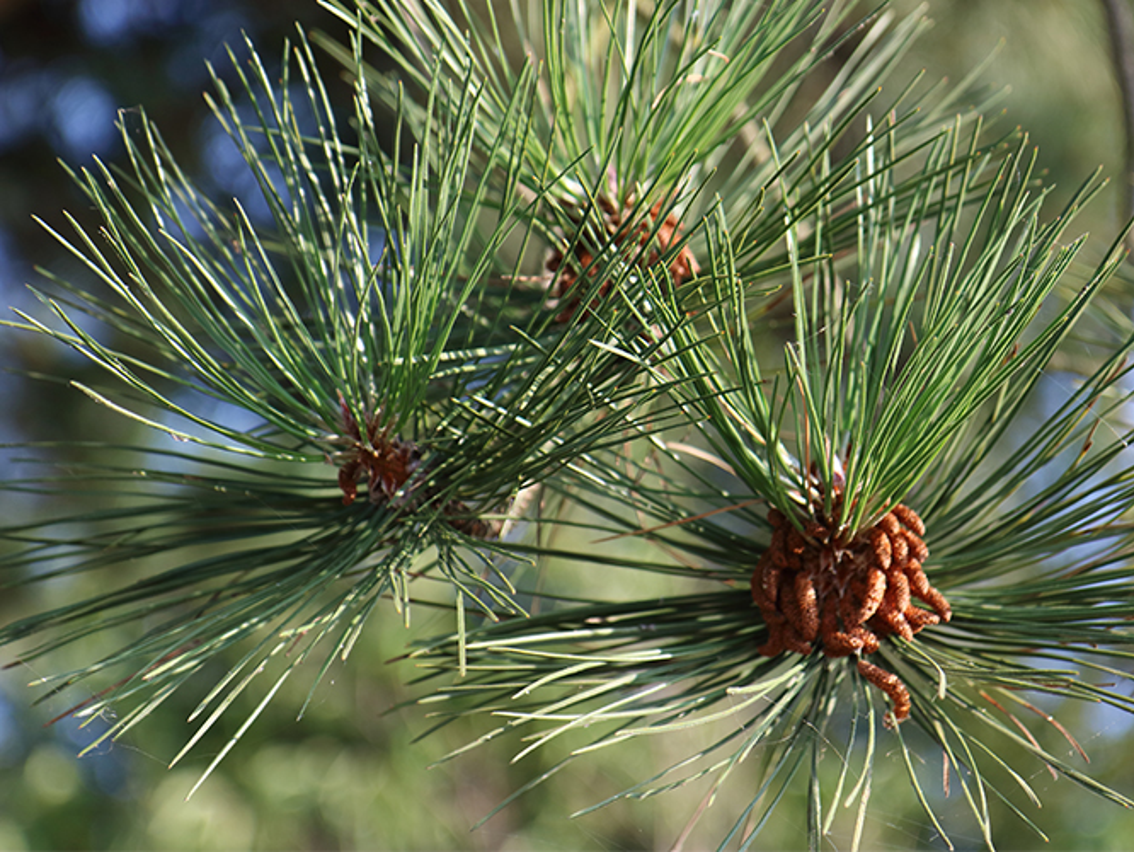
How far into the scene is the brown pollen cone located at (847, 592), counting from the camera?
34.6 cm
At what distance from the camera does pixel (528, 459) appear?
34.2 cm
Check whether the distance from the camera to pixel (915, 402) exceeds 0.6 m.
no
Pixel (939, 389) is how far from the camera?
32.2 cm
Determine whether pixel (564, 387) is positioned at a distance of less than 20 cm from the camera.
no
